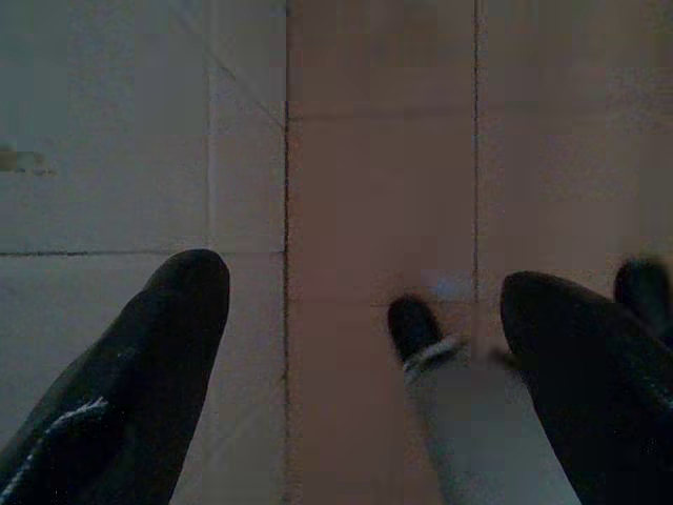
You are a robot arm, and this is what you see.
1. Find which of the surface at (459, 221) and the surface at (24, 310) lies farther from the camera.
The more distant is the surface at (459, 221).
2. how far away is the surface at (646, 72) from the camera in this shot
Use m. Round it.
It's about 0.60m away.
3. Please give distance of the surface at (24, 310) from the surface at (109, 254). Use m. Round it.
Estimated: 0.06m.
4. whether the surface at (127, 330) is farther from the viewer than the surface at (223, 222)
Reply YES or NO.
NO.
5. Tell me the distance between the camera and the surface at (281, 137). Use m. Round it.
The camera is 0.63m from the surface at (281, 137).
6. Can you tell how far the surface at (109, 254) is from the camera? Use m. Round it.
About 0.26m.
